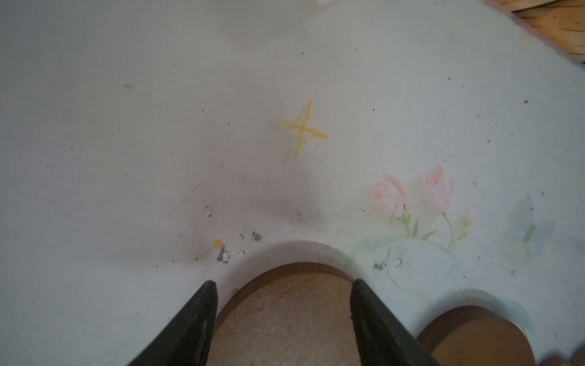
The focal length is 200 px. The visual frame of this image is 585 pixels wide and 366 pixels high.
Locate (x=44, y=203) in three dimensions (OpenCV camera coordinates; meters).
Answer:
(-0.111, 0.012, 0.094)

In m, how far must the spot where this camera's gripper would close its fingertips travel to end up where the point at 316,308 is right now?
0.030

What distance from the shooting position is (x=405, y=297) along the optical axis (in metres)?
0.136

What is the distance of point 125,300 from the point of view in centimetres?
10.2

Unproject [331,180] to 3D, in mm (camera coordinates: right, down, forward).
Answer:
(28, 2, 123)

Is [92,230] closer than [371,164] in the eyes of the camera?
Yes

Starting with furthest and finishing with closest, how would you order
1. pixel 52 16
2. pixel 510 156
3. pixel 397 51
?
pixel 510 156 > pixel 397 51 > pixel 52 16

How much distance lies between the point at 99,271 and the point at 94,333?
0.028m

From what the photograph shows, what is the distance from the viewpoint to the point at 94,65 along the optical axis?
0.097 meters

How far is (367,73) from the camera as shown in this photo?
12.6 centimetres

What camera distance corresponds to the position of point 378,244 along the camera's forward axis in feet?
0.429

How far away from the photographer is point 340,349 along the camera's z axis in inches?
4.55

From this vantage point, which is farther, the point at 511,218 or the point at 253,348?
the point at 511,218

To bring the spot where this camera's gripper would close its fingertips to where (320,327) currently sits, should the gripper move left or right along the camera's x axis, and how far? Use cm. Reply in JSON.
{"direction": "right", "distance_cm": 2.0}

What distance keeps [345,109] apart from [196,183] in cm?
9.4

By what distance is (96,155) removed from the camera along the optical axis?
98mm

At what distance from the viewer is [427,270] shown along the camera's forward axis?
13.9cm

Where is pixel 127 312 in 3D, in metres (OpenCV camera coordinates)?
(-0.079, 0.064, 0.103)

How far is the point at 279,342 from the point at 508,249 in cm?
17.9

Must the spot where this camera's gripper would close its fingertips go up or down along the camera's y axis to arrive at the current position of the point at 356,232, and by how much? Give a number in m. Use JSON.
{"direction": "up", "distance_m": 0.018}

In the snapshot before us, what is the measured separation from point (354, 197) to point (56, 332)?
16.3 cm

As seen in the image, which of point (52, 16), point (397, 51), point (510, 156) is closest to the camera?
point (52, 16)

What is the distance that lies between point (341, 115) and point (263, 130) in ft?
0.157

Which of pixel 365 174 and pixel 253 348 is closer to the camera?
pixel 253 348

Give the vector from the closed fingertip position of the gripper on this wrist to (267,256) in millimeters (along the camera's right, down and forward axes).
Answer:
(-9, -8, 23)

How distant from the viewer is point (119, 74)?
9.9 cm

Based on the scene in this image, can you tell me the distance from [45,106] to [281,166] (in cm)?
11.2
